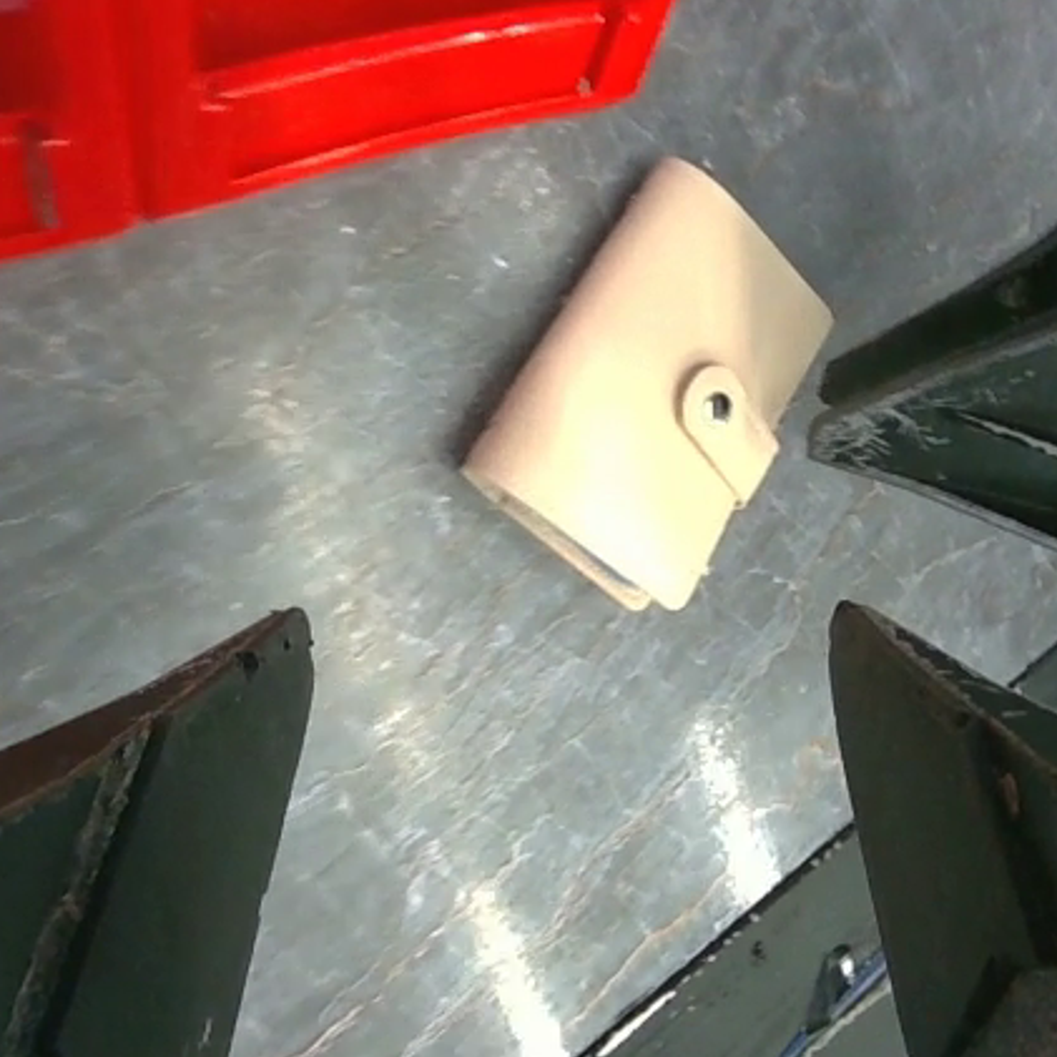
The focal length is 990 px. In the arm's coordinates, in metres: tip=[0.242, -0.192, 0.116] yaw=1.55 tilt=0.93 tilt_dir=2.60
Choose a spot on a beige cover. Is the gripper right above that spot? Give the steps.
Beige cover: at (628, 438)
Spot straight below the gripper: (325, 548)
Offset right in the picture ≈ 0.077 m
Offset up in the picture ≈ 0.025 m
Picture right, in the arm's axes = (cos(yaw), sin(yaw)) = (cos(1.55), sin(1.55)) = (0.021, 1.000)
Picture up, in the arm's axes = (-sin(yaw), cos(yaw)) = (-1.000, 0.021)
Move = offset right × picture right + offset up × picture up = 0.077 × (0.021, 1.000) + 0.025 × (-1.000, 0.021) = (-0.023, 0.078) m
Goal = tip + move = (0.242, -0.192) + (-0.023, 0.078) = (0.219, -0.114) m
Distance to move = √((-0.023)² + 0.078²) = 0.081 m
Lined up (within 0.02 m)? 0.081 ≥ 0.02, so no
